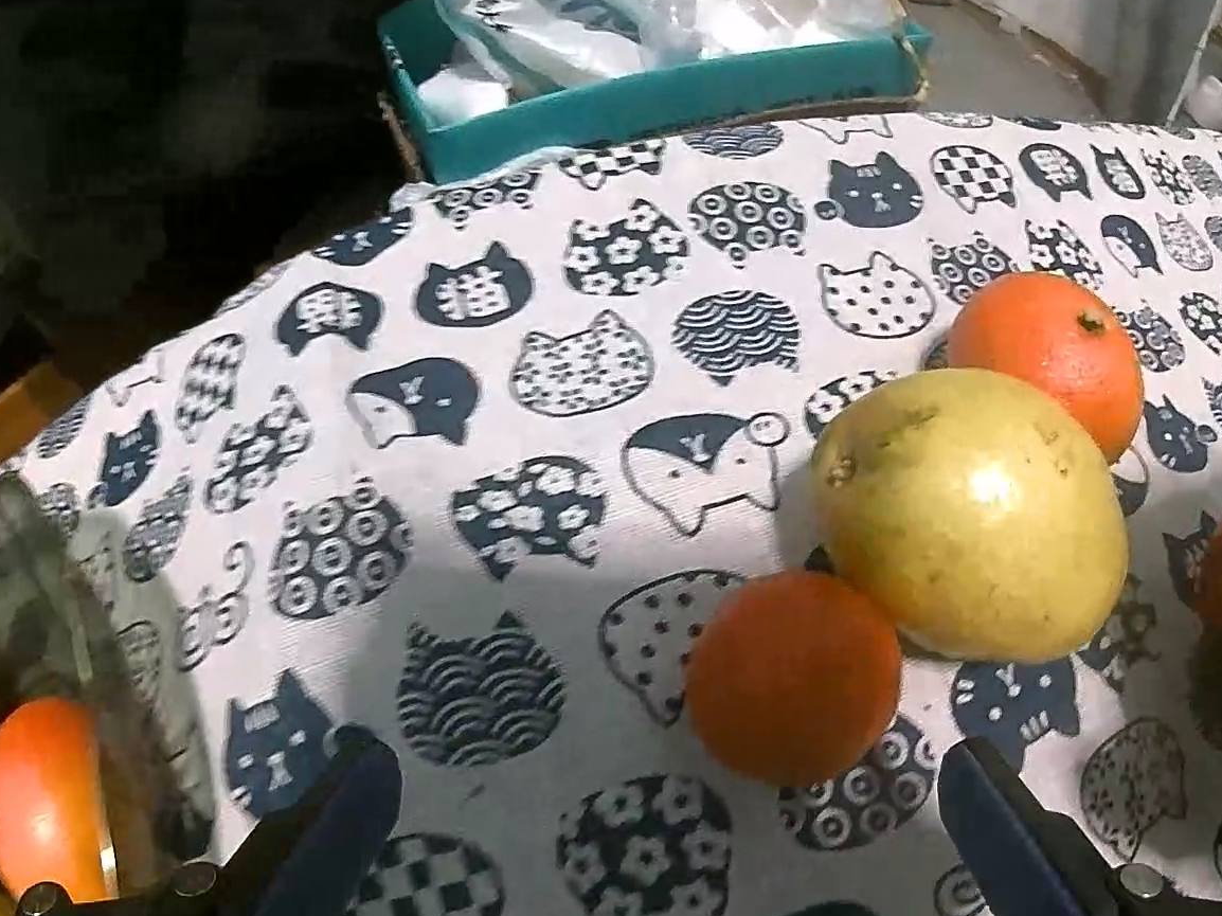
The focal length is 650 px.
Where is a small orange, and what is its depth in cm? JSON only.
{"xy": [793, 676], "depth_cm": 11.6}
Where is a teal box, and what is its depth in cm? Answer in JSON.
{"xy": [661, 99], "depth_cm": 30.5}
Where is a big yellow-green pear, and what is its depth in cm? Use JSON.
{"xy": [973, 517], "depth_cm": 11.0}
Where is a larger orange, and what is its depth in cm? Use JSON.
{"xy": [1047, 363], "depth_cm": 14.1}
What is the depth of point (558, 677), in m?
0.15
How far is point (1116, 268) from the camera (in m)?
0.21
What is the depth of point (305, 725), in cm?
13.1
